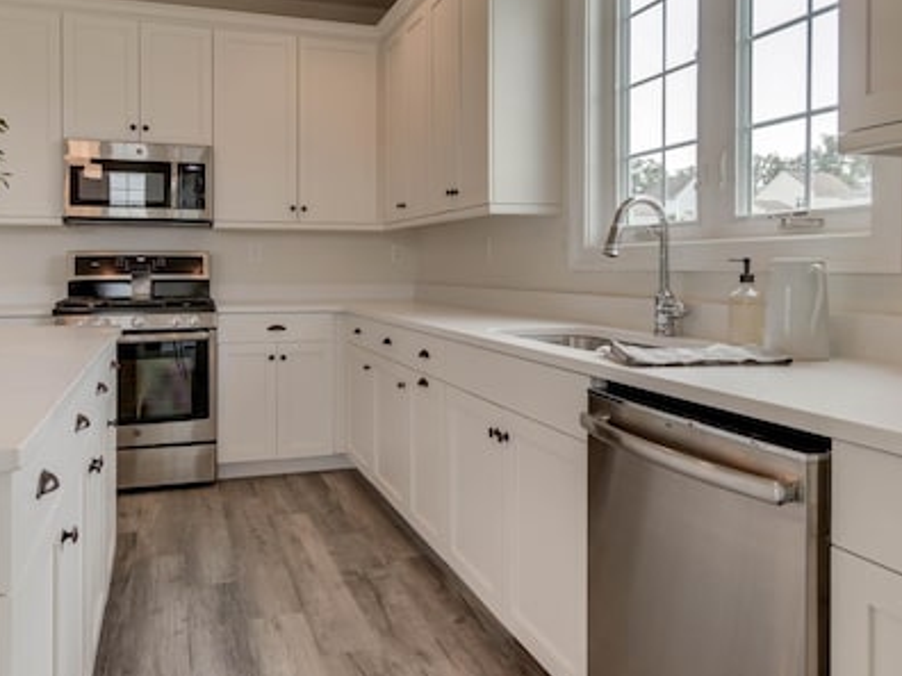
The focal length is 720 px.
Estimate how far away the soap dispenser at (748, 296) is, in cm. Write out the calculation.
Edge pixels: (746, 257), (746, 345)
Real span ≈ 22.1 cm
Span in the image = 345 - 257 = 88 px
Distance from the camera = focal length · real span / span in the image = 720 · 22.1 / 88 = 180.8 cm
